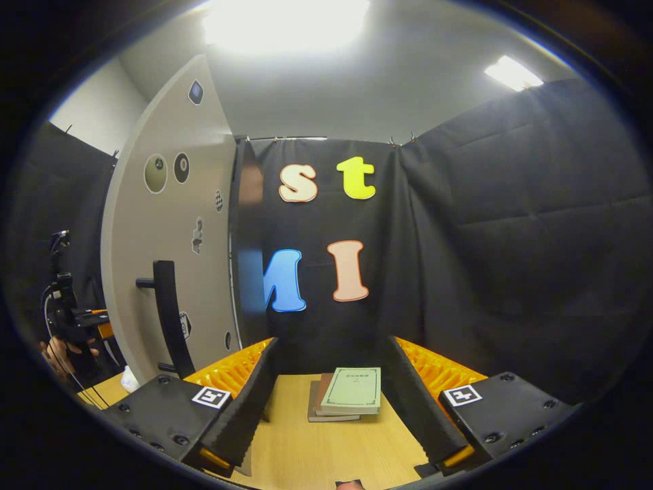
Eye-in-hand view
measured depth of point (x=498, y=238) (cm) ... 59.3
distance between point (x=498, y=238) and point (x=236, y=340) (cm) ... 86.9
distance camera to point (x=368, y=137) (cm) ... 131.5
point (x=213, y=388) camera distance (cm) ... 6.5
